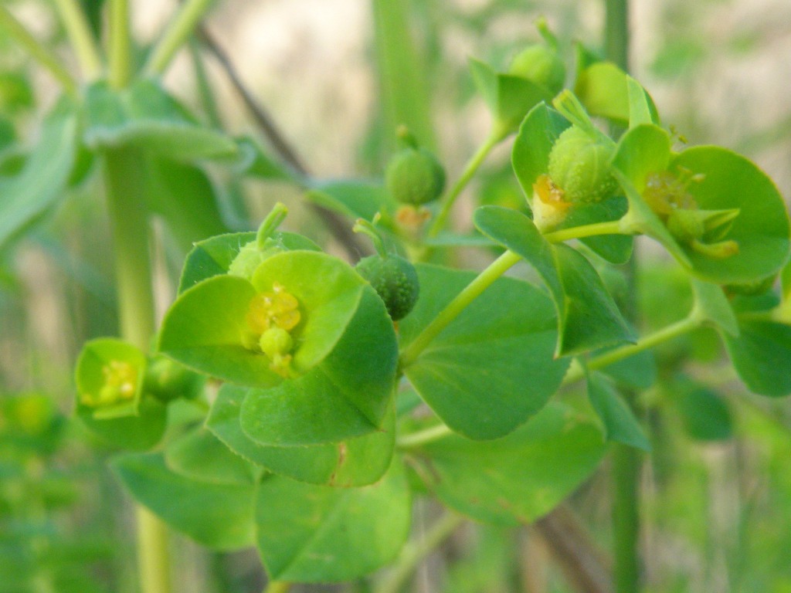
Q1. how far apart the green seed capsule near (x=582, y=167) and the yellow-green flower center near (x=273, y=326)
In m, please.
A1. 0.017 m

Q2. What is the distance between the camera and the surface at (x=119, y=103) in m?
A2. 0.105 m

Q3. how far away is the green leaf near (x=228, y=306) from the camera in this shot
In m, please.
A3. 0.062 m

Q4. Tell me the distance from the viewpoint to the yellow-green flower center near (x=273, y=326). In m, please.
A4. 0.062 m

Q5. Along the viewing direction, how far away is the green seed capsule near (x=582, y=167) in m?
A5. 0.061 m

